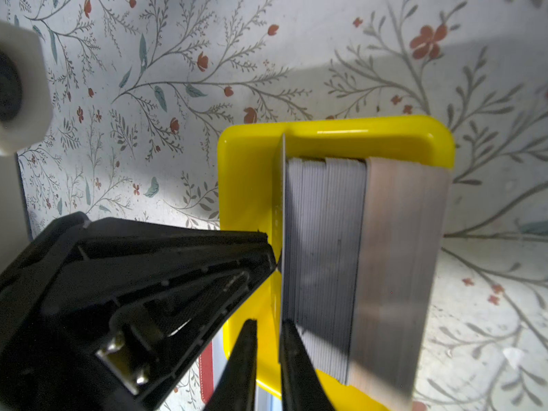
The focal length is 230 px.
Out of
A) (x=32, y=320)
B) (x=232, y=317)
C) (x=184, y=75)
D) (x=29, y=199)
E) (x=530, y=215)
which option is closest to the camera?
(x=32, y=320)

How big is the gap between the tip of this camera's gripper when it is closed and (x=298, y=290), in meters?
0.02

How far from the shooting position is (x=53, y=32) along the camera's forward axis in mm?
268

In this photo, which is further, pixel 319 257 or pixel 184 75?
pixel 184 75

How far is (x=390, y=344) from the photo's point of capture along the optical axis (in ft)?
0.27

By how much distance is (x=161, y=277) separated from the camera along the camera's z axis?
0.08 meters

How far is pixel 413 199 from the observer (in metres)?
0.07

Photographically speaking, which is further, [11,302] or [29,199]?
[29,199]

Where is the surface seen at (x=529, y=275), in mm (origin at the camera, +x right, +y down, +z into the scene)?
(104, 27, 96)

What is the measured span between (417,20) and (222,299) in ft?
0.47

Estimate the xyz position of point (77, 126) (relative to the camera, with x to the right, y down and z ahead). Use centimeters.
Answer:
(-24.2, -9.1, 27.7)

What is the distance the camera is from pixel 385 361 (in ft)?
0.28

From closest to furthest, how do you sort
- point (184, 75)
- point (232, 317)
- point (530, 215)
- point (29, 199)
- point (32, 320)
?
point (32, 320), point (530, 215), point (232, 317), point (184, 75), point (29, 199)

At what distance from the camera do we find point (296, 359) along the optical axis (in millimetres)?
72

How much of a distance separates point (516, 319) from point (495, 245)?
3.1cm

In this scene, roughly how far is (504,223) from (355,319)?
73mm

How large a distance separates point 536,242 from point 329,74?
11.2 cm

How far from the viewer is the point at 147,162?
21.6 centimetres

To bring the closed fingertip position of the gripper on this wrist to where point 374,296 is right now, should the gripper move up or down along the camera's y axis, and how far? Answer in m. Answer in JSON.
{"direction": "up", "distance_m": 0.019}

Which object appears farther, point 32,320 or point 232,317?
point 232,317

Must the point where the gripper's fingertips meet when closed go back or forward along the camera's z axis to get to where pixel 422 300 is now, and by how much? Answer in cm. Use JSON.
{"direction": "back", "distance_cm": 2.0}

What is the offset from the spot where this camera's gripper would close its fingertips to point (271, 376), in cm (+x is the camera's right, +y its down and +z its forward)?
(0.2, 4.1, 3.6)

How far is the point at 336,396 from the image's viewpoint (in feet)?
0.39

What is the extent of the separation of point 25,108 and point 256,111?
10.6cm

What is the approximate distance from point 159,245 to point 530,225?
152mm

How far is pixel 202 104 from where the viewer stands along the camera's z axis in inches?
6.64

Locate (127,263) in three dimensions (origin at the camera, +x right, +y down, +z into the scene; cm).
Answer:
(-5.4, 2.0, 8.5)
